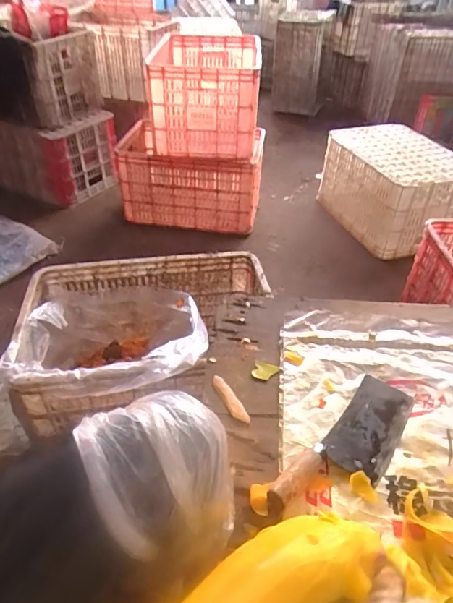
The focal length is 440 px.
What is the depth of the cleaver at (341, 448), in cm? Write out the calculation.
Edge pixels: (388, 384), (272, 517)
Real size ≈ 23.1 cm
Apparent size = sqrt((388 - 272)^2 + (517 - 384)^2) = 176 px
Depth = focal length * real size / apparent size = 440 * 23.1 / 176 = 57.8 cm
